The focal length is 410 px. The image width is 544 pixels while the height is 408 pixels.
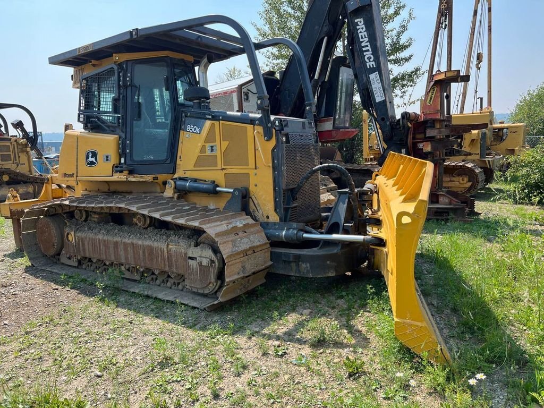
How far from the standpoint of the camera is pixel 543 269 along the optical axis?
15.2ft

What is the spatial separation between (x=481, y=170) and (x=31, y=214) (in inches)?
446

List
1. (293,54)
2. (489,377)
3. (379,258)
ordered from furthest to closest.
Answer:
1. (293,54)
2. (379,258)
3. (489,377)

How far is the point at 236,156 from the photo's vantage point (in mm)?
5152

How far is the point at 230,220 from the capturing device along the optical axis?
4.63m

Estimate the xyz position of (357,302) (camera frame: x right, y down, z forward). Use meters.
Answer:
(0.90, 1.03, 4.32)

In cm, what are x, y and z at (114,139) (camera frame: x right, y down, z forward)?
(-224, -92, 582)

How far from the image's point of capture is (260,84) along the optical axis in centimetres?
467

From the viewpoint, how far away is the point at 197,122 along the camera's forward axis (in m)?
5.37

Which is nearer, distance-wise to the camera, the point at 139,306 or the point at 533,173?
the point at 139,306

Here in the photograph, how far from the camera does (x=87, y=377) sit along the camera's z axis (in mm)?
3268

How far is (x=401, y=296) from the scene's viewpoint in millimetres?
3012

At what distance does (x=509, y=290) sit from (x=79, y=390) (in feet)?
13.6

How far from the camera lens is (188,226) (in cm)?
469

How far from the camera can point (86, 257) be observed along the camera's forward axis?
602 cm

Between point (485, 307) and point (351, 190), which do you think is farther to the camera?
point (351, 190)

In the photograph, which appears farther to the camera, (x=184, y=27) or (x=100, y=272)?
(x=100, y=272)

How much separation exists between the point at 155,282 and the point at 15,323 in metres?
1.54

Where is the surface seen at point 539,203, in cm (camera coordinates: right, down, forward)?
(695, -2, 1066)

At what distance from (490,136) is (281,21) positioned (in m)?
11.1

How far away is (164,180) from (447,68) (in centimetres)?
1497

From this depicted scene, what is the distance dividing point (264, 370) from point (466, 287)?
2346mm

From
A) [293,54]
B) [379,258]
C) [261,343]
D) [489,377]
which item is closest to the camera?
[489,377]
